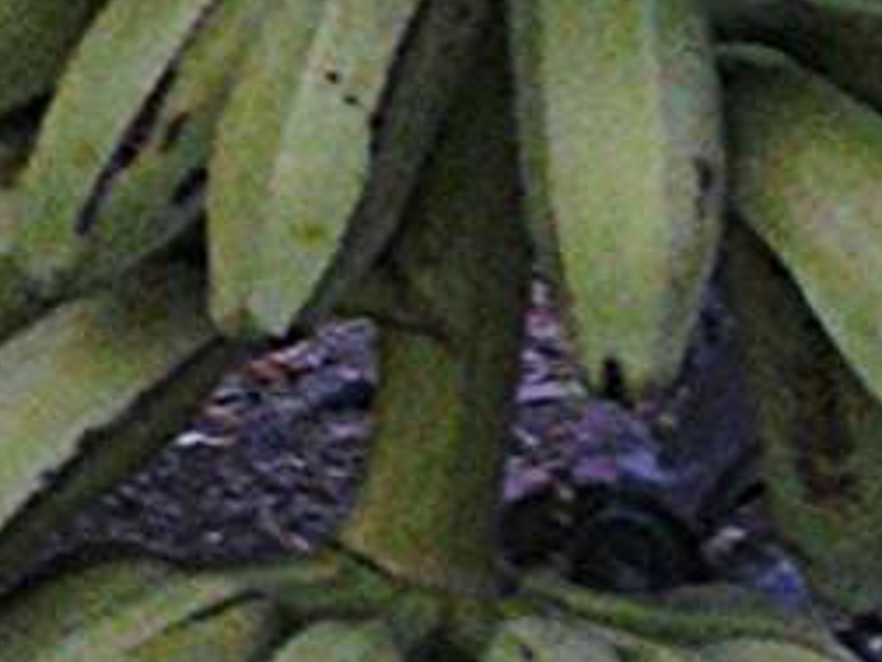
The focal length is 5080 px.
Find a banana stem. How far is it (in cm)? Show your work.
Pixel: (446, 359)
Edge pixels: (418, 583), (488, 64)
Size in pixels = sqrt((488 - 418)**2 + (583 - 64)**2) = 524 px
Actual size ~ 13.0 cm
Depth = focal length * actual size / size in pixels = 5080 * 13.0 / 524 = 126.0 cm
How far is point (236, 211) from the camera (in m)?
1.15
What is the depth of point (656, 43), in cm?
116.7
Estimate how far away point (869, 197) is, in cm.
118.7
